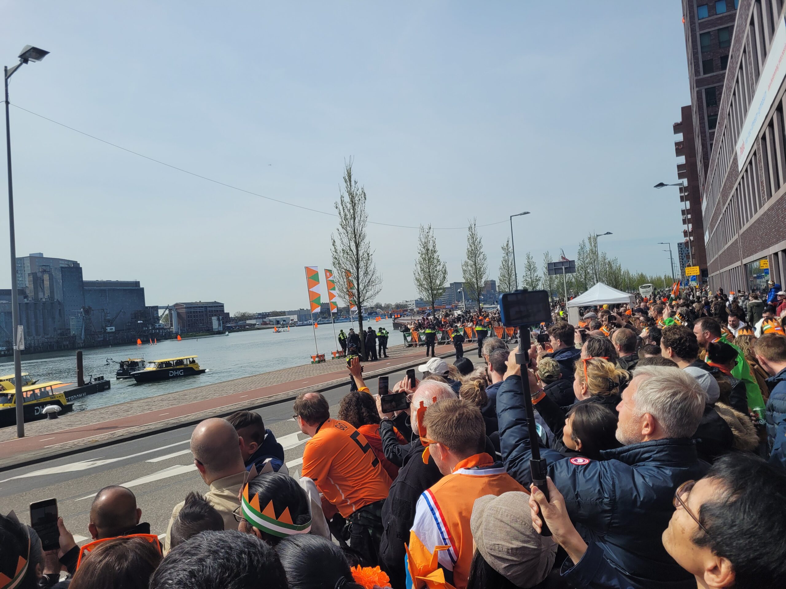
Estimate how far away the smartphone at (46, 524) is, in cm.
180.0
